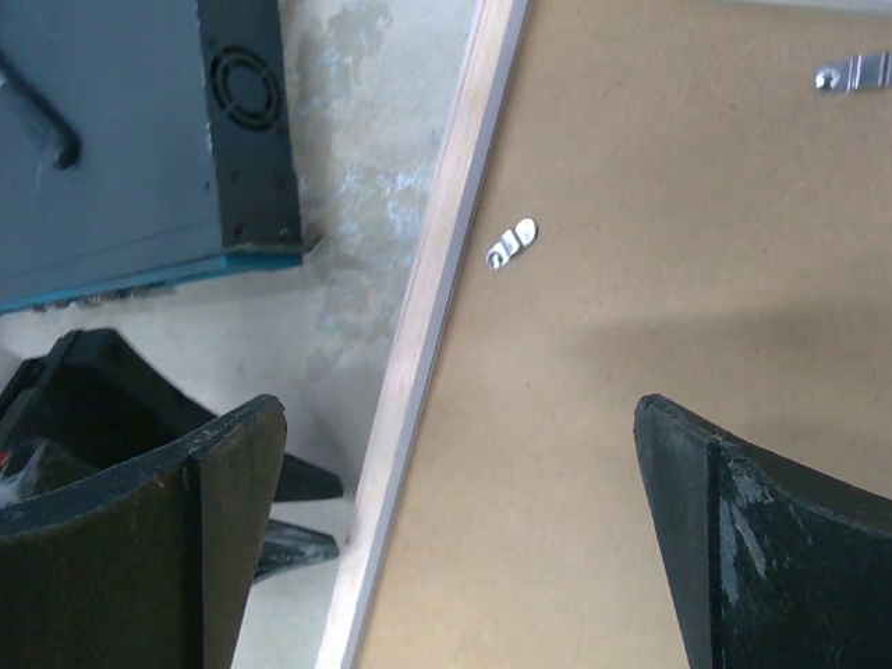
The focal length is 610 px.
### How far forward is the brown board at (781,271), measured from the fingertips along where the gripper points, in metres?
0.041 m

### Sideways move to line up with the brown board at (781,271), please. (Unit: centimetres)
9.1 cm right

